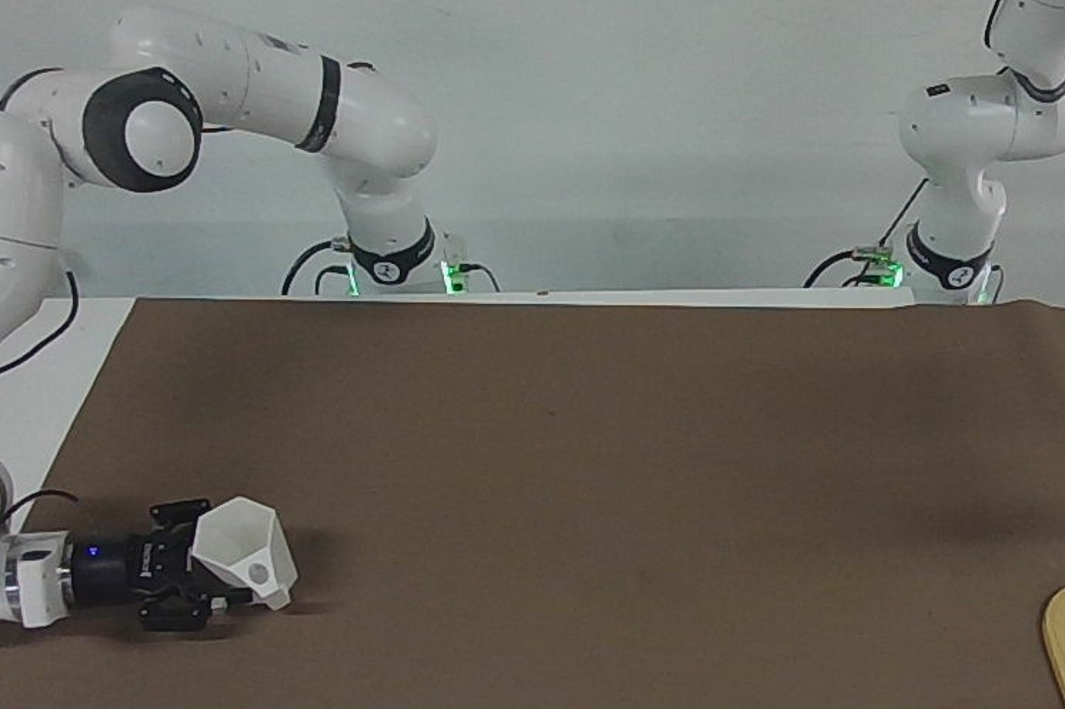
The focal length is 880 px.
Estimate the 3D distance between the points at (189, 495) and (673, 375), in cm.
61.1
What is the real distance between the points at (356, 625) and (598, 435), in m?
0.365
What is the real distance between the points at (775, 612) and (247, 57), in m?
0.823
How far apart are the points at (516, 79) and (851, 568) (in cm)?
114.6
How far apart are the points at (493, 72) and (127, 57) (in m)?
0.846
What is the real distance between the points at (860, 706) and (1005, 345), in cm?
57.6
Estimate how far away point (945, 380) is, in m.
1.166
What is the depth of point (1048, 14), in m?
0.974
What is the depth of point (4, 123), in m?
0.775
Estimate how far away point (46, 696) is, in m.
0.895
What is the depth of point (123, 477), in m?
1.053
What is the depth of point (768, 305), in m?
1.250
